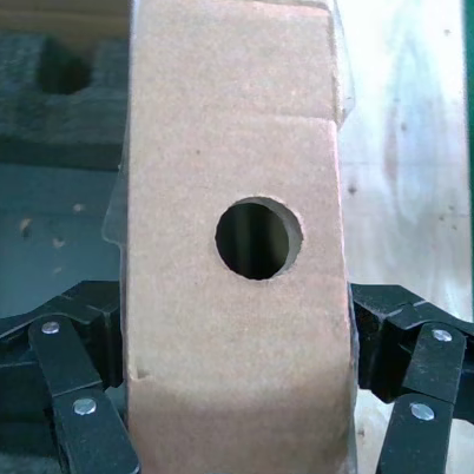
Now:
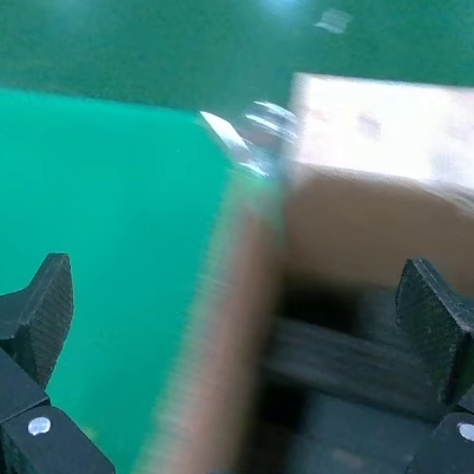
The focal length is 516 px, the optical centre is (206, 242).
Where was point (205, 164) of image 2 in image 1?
out of view
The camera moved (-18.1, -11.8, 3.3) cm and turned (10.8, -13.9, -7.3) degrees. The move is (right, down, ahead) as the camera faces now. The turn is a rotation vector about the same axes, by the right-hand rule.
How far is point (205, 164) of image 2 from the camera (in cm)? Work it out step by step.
Match in image 1: out of view, so can't triangulate
Estimated depth ≈ 52.8 cm
